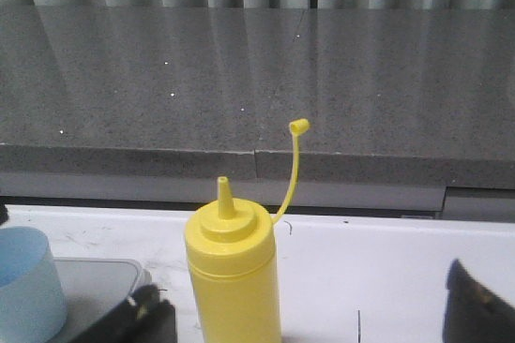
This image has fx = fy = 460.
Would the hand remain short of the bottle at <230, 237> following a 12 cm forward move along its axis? Yes
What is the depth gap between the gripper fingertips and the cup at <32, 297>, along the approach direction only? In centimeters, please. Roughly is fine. 20 cm
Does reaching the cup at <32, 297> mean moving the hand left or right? Left
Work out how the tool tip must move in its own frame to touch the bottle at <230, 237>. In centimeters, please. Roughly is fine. Left: 5 cm; down: 6 cm; forward: 17 cm
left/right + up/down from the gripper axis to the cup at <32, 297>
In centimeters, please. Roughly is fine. Left: 20 cm; down: 13 cm
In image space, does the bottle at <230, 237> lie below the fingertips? No
